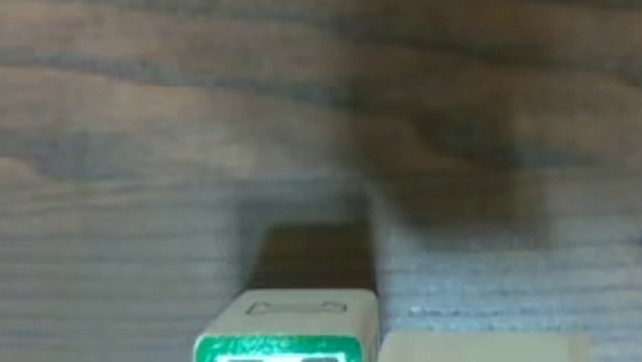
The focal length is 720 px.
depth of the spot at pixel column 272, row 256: 15.9 centimetres
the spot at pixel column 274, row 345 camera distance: 12.9 centimetres
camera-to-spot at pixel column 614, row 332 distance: 14.8 centimetres
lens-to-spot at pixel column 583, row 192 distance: 14.6 centimetres
